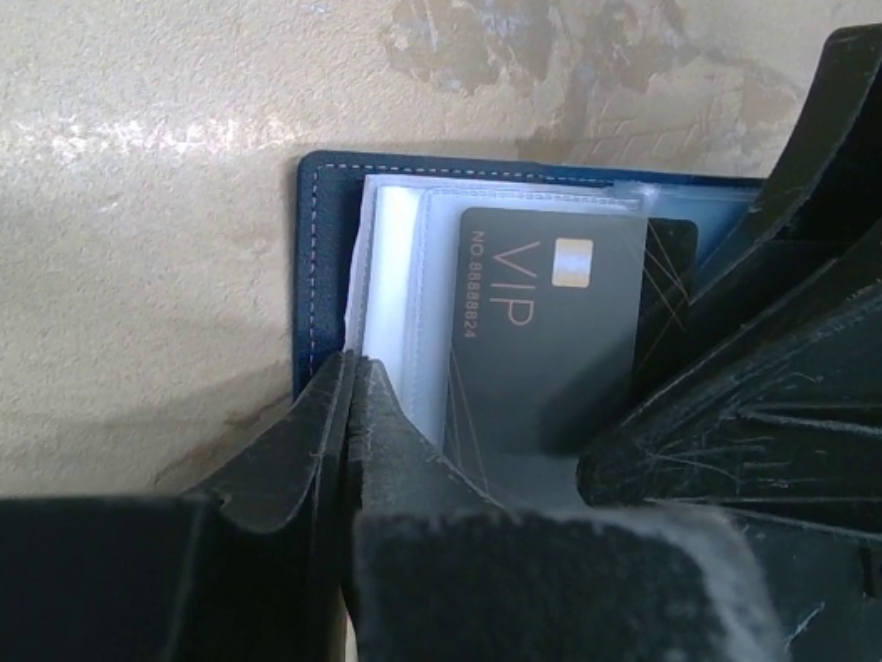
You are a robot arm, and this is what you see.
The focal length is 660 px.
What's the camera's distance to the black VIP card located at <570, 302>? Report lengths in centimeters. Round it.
15
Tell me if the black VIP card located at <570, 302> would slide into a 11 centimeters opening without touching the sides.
Yes
